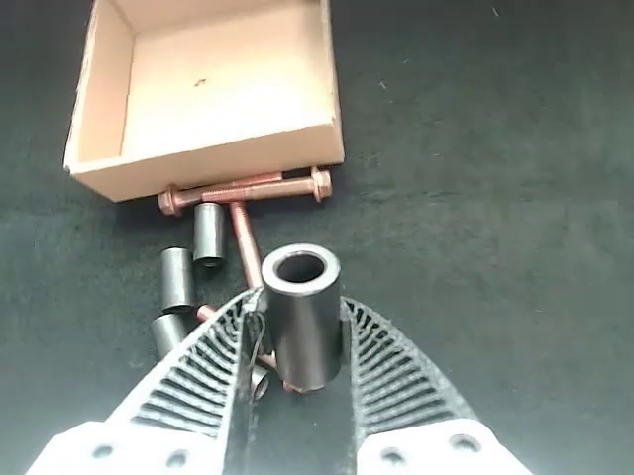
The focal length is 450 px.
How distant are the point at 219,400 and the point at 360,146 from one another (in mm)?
209

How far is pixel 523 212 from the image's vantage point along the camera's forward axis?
23.8 centimetres

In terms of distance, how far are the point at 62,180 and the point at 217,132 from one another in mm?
117

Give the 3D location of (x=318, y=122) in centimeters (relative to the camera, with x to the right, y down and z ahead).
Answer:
(0.3, -5.4, 22.4)

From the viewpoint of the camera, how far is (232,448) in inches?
3.26

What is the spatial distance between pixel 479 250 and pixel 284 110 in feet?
0.484

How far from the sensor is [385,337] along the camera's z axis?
0.108 metres

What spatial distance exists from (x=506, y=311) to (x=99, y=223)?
24.8 cm

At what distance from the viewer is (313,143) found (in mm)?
241

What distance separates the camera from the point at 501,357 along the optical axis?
0.701ft

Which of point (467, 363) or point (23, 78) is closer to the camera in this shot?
point (467, 363)

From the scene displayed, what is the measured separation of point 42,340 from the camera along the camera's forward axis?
0.270 m

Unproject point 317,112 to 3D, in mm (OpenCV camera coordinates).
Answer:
(4, -75, 283)

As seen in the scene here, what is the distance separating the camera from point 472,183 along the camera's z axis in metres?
0.250

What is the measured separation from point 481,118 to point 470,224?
67mm

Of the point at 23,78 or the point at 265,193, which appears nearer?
the point at 265,193

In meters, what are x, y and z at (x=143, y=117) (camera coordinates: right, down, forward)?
(-0.116, -0.078, 0.311)

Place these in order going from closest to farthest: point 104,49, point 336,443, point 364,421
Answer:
point 364,421 < point 336,443 < point 104,49

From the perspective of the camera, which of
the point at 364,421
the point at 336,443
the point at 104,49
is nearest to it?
the point at 364,421

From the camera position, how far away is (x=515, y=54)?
0.274m

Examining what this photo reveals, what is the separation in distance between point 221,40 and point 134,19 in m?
0.065

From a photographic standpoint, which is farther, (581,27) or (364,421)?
(581,27)

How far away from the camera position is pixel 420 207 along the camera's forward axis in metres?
0.252
